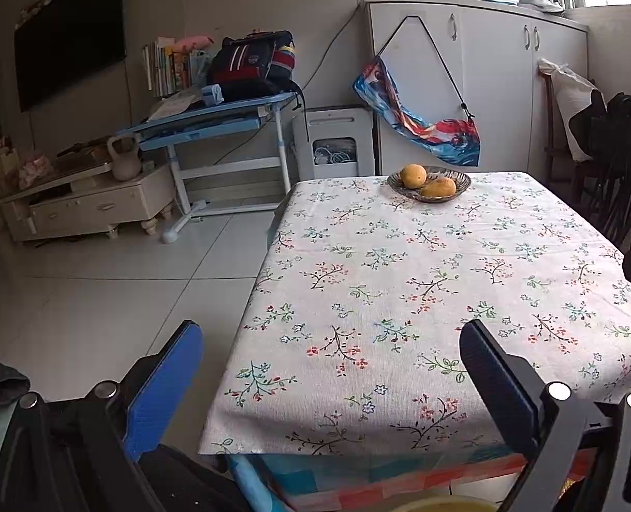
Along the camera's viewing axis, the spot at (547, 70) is 40.6 inches out.
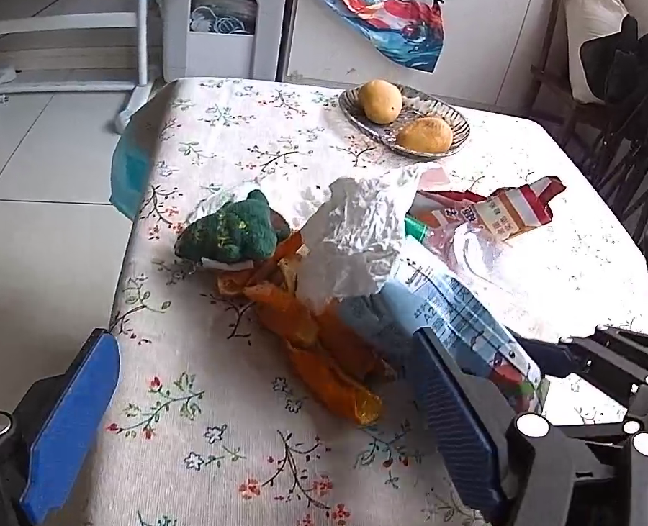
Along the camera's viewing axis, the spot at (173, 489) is 7.1 inches out.
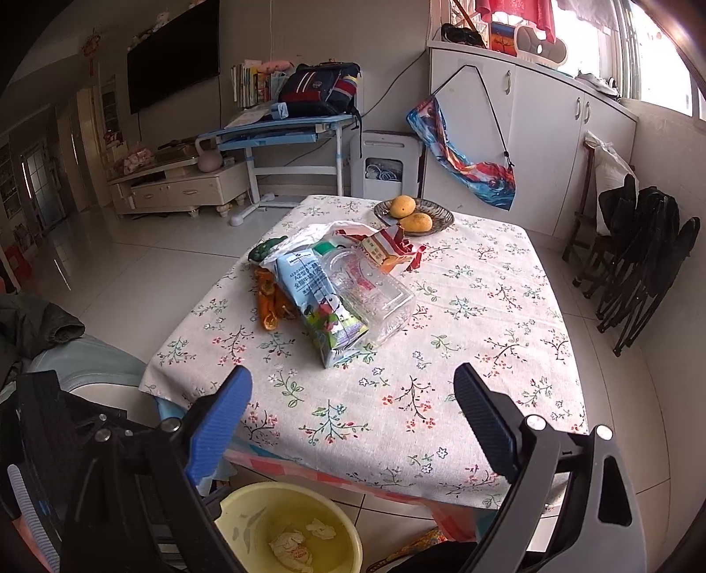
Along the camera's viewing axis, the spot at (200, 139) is 48.1 inches out.
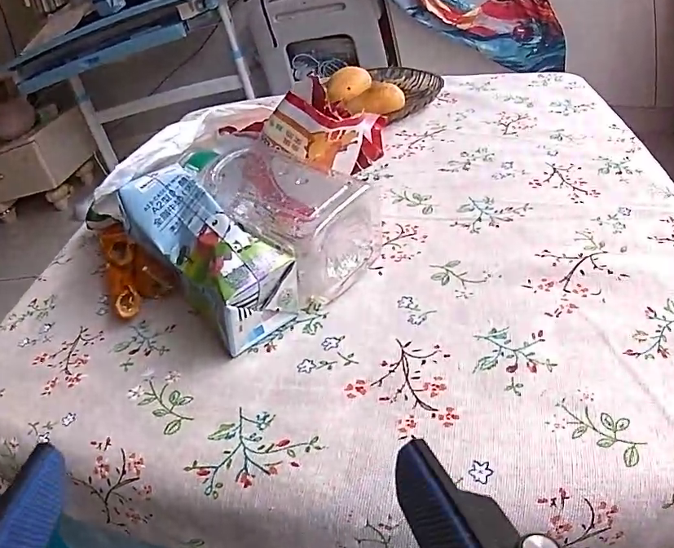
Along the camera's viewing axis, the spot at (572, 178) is 13.3 inches out.
